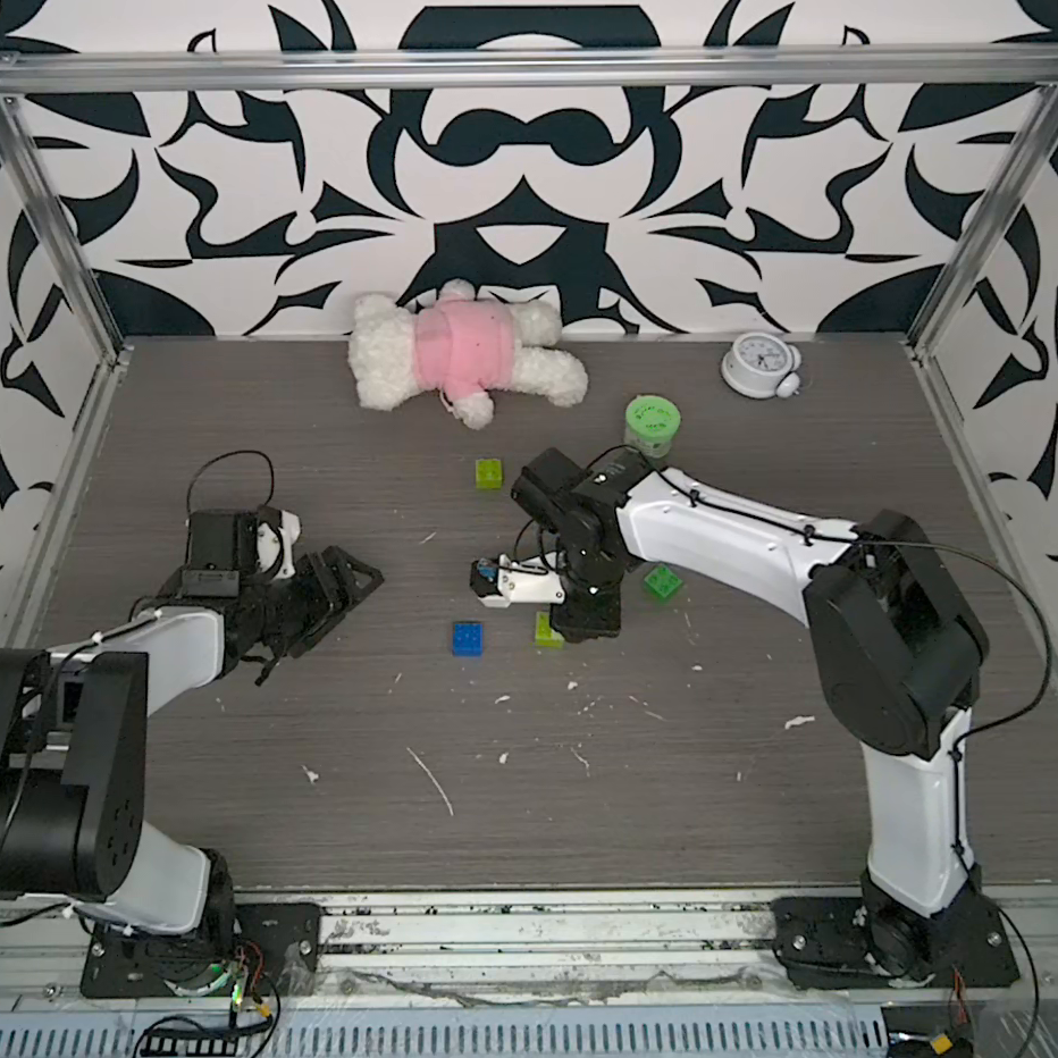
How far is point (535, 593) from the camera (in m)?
0.836
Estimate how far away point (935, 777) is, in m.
0.563
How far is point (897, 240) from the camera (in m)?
1.158
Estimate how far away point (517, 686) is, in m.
0.910
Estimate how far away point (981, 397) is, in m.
1.156
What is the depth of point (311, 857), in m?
0.816
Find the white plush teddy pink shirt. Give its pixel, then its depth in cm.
(465, 350), 109.6 cm
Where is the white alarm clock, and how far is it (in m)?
(755, 363), 1.159 m
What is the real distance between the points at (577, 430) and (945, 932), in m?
0.652
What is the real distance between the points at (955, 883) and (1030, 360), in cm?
66.9
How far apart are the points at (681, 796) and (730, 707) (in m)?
0.109
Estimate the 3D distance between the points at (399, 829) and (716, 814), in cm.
30.7
